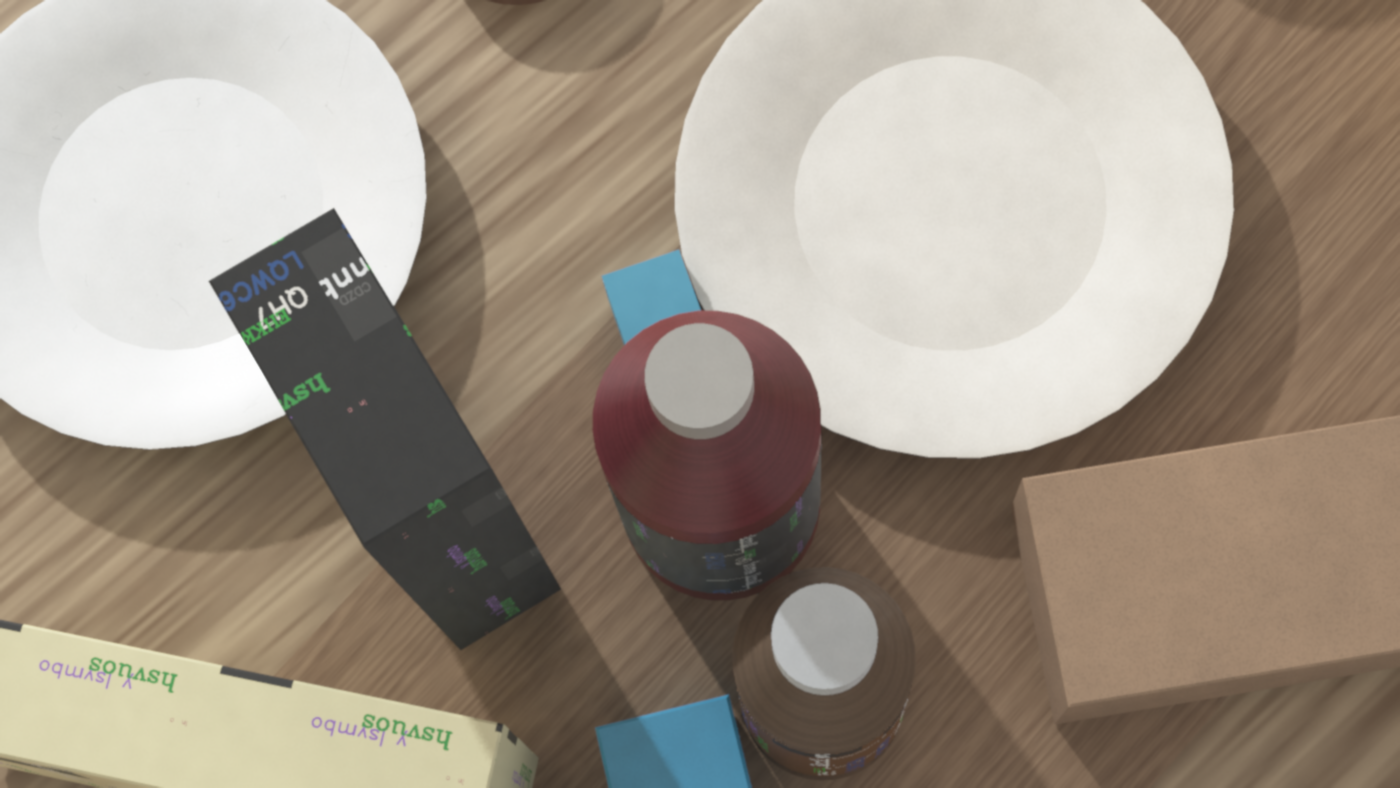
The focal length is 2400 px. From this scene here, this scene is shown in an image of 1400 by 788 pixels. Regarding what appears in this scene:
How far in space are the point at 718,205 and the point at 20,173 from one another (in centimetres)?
25.2

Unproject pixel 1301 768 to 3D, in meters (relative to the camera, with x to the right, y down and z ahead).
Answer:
(0.200, 0.124, 0.797)

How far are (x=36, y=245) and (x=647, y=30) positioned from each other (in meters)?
0.23

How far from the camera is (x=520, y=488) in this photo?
831 mm

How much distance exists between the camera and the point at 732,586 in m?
0.79

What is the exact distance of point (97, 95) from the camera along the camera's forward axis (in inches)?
34.31

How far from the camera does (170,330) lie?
849mm

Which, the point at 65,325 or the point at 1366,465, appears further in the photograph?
the point at 65,325

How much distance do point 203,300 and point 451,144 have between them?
10.5cm

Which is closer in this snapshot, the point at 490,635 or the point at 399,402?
the point at 399,402

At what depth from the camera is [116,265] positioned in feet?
2.81

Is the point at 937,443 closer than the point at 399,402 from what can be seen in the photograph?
No

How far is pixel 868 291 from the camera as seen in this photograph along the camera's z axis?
83.9 cm

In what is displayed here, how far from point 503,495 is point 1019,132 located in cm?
27.4

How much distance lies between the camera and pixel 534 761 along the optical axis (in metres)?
0.80

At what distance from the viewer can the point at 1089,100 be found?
2.791ft

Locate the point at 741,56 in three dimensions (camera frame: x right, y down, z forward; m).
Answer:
(0.015, -0.119, 0.850)
